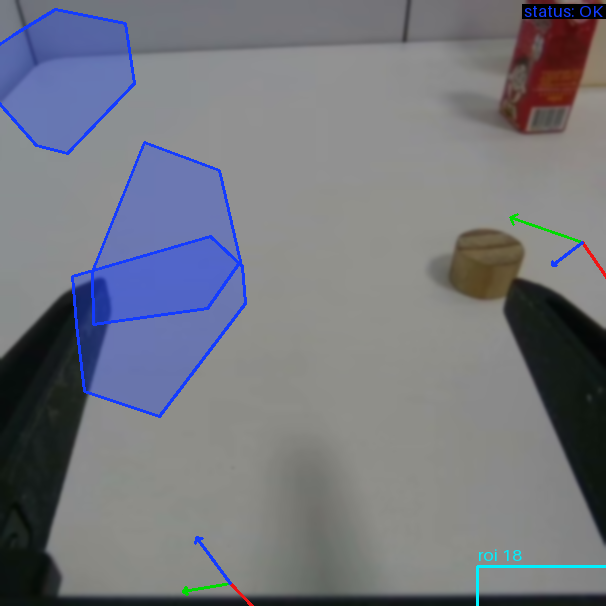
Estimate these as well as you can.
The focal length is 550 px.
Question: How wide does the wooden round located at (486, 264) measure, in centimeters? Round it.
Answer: 3 cm.

